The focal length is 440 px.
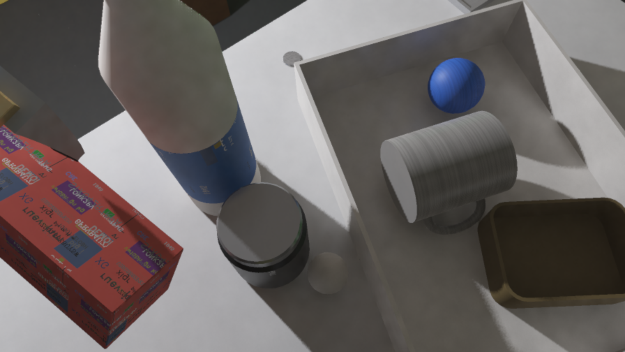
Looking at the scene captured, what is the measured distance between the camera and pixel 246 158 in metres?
0.45

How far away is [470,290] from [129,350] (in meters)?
0.36

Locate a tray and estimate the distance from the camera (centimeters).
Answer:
(554, 252), 48.1 centimeters

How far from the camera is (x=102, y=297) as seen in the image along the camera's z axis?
11.46 inches

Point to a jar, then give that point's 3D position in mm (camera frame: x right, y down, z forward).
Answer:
[264,235], at (-44, 54, 402)

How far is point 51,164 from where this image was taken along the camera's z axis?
336 millimetres

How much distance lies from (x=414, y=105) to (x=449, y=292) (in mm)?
238

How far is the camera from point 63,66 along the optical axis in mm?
1774

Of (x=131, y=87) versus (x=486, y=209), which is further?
(x=486, y=209)

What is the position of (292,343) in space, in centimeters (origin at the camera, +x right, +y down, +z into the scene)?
(-2.0, 17.2, 45.5)

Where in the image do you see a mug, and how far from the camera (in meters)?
(449, 168), 0.421 meters

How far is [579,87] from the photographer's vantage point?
500 mm

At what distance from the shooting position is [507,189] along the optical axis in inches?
17.96

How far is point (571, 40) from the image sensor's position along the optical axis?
0.61 meters

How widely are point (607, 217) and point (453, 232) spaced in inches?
6.58

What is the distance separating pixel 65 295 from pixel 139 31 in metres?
0.19

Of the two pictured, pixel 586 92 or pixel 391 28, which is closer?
pixel 586 92

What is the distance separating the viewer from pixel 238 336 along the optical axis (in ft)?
1.51

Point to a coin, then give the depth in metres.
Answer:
(291,58), 0.611 metres

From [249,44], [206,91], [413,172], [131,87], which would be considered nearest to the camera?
[131,87]

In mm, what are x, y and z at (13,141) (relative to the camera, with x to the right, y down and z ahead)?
(-226, -26, 335)
